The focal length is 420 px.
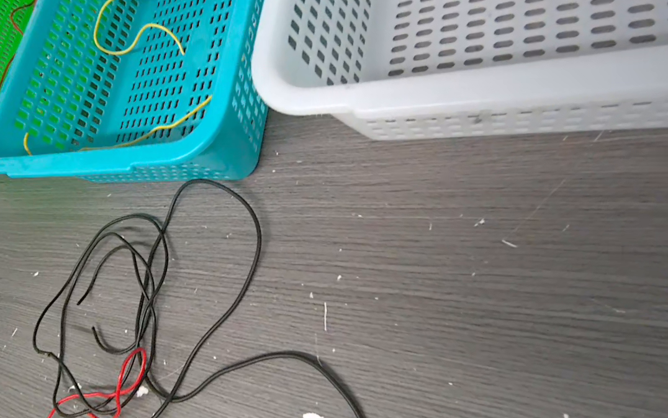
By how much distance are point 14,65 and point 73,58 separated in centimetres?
5.7

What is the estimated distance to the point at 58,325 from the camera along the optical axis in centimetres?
34.3

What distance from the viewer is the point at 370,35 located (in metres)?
0.32

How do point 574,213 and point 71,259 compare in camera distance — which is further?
point 71,259

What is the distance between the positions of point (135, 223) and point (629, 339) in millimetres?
339

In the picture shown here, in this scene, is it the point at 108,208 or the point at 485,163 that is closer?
the point at 485,163

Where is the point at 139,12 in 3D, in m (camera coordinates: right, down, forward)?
(-0.221, -0.211, 0.438)

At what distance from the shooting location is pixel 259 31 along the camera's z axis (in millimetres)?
230

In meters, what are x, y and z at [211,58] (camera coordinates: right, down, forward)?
(-0.120, -0.137, 0.389)

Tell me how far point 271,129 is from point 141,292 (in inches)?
6.63

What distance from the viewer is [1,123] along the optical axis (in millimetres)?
307

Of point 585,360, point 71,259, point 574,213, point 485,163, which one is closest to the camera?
point 585,360

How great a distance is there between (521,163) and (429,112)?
0.11 m

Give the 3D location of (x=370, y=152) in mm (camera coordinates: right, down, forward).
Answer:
(22, -37, 307)

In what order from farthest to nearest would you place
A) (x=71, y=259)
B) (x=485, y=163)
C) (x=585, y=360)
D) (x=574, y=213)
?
(x=71, y=259) → (x=485, y=163) → (x=574, y=213) → (x=585, y=360)

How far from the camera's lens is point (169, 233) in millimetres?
338

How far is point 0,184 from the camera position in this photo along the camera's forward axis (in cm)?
45.4

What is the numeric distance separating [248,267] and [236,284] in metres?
0.01

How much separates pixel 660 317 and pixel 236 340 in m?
0.22

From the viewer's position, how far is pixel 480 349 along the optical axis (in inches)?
9.71

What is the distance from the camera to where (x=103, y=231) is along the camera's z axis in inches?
14.29

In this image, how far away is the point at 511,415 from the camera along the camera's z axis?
0.23 meters

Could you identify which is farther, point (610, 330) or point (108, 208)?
point (108, 208)
